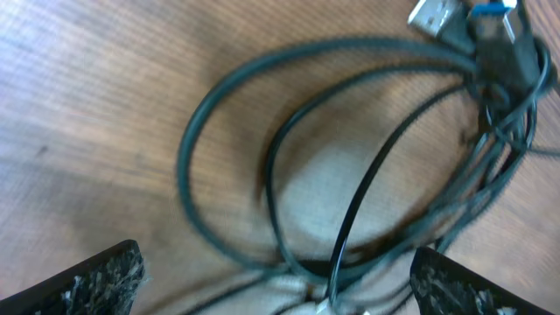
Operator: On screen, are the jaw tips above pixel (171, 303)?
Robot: yes
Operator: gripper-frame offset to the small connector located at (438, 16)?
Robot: 2.4 in right; 2.9 in up; 2.0 in forward
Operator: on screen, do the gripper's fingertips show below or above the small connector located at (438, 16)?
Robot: below
